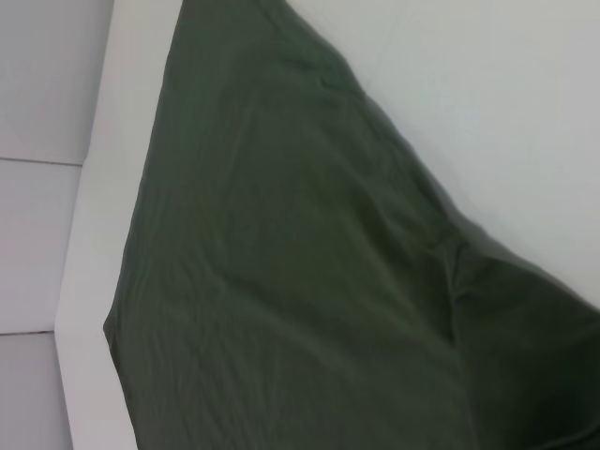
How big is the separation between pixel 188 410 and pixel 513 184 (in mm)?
403

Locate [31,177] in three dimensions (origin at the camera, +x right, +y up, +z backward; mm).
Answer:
(-442, 79, -926)

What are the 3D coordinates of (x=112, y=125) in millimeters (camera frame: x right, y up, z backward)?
(-270, 142, -799)

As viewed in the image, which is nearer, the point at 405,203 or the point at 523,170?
the point at 523,170

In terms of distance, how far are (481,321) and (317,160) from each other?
156 millimetres

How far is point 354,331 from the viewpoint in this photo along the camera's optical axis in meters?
0.32

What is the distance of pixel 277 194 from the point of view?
1.292 feet

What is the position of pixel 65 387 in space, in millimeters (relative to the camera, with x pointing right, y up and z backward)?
(-447, -300, -1068)

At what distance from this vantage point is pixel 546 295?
0.21 metres

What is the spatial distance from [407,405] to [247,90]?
0.869 feet

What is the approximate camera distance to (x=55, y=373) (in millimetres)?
1114

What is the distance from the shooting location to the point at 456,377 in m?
0.25

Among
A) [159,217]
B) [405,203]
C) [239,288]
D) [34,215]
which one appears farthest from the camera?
[34,215]

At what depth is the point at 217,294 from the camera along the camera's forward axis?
47.8cm

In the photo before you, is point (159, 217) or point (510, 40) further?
point (159, 217)

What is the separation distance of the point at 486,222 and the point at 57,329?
3.526 feet

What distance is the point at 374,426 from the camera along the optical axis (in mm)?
302

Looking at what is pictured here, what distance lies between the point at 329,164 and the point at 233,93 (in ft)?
0.51

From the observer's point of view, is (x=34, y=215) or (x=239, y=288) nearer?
(x=239, y=288)

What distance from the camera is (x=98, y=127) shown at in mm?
867

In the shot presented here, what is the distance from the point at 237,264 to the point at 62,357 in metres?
0.80

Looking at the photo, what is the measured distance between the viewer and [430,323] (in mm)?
262

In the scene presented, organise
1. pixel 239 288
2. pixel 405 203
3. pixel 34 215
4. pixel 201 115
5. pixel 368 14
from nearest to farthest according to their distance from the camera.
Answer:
pixel 405 203 → pixel 368 14 → pixel 239 288 → pixel 201 115 → pixel 34 215
